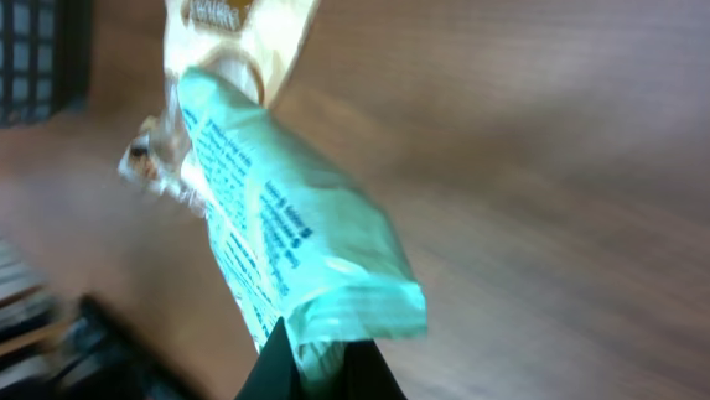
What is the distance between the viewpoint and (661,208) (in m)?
0.235

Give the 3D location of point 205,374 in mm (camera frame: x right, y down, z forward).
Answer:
(-170, 198, 449)

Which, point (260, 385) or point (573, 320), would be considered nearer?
point (260, 385)

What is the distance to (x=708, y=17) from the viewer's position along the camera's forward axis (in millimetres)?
213

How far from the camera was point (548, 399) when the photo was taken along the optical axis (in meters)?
0.280

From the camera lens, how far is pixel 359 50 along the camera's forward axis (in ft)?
0.994

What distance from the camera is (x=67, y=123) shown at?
50.7cm

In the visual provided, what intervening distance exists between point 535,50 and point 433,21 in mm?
70

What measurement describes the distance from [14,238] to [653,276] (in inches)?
32.95

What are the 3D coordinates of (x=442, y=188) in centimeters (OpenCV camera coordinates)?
(6.2, -0.8, 29.1)

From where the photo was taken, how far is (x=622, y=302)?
0.825 feet

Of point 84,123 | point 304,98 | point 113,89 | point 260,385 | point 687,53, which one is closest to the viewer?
point 260,385

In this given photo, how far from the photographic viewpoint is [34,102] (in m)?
0.414

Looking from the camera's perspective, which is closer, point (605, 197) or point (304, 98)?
point (605, 197)

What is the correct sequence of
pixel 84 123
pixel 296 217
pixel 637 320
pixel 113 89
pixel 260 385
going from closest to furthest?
pixel 260 385 → pixel 296 217 → pixel 637 320 → pixel 113 89 → pixel 84 123

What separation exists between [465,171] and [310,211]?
218mm

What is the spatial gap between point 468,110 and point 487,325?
0.151 m

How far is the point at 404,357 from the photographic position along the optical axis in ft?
1.072

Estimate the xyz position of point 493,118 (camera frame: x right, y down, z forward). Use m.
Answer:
(0.091, -0.054, 0.268)

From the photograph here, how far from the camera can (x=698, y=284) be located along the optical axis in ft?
0.766

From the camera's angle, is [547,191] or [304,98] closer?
[547,191]

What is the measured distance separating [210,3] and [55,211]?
16.88 inches

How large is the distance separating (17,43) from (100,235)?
24.2 cm
